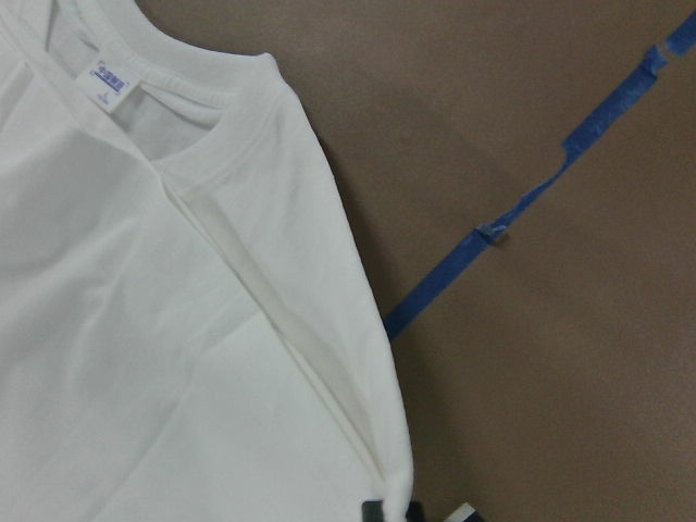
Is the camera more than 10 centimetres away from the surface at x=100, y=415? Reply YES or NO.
YES
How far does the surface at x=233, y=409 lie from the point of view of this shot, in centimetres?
22.7 centimetres
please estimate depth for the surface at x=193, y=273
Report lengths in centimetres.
24.1 centimetres
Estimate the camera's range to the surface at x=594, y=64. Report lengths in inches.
8.7 inches
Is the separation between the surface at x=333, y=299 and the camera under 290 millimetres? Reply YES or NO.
YES
